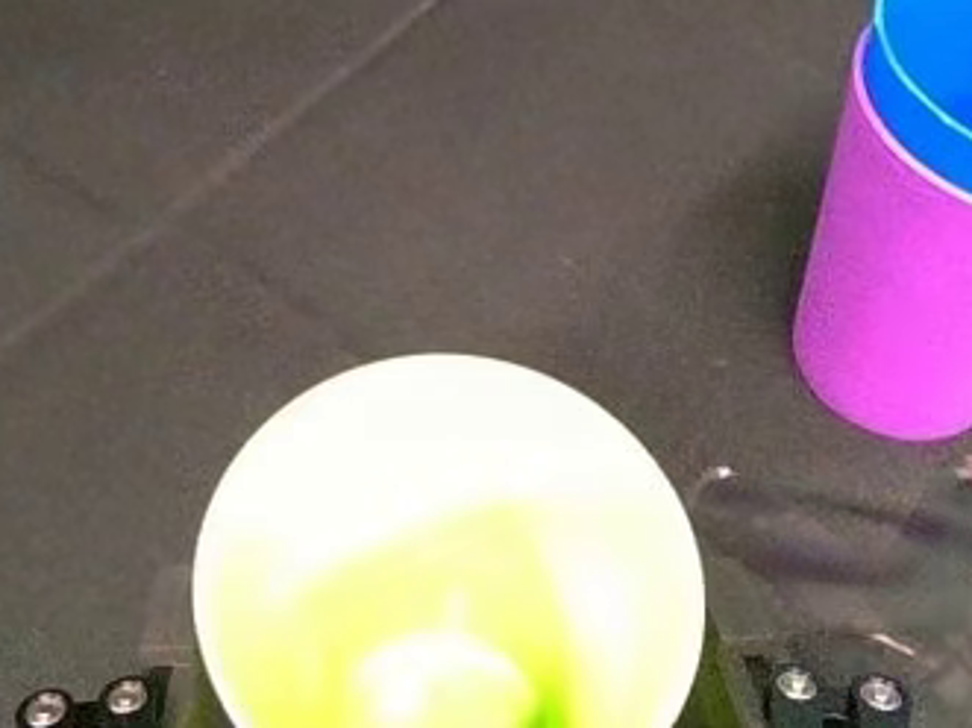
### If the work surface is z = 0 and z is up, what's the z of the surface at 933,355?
Its height is 1.4 inches.

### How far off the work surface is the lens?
The camera is at 8.7 inches.

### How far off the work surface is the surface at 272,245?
Its height is 0.0 inches.

